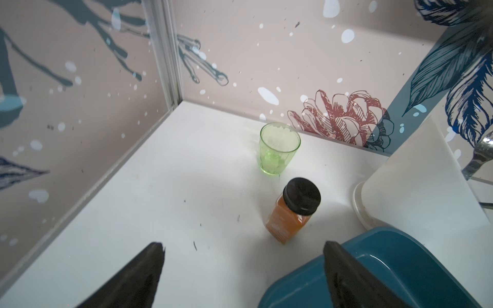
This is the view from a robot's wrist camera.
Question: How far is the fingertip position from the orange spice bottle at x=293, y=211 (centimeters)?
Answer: 12.7cm

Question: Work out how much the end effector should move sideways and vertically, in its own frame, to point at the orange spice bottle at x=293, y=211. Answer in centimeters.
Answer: right 5.9cm and down 6.5cm

